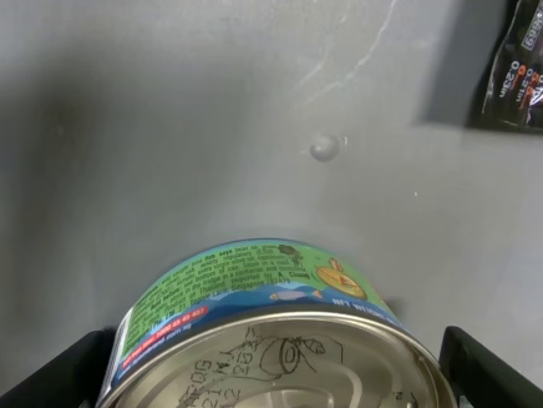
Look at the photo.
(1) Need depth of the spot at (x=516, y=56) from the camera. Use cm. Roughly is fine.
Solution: 8 centimetres.
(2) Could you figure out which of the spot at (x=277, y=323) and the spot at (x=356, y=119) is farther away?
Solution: The spot at (x=356, y=119).
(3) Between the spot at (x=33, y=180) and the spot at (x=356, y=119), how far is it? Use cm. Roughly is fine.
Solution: 7 centimetres.
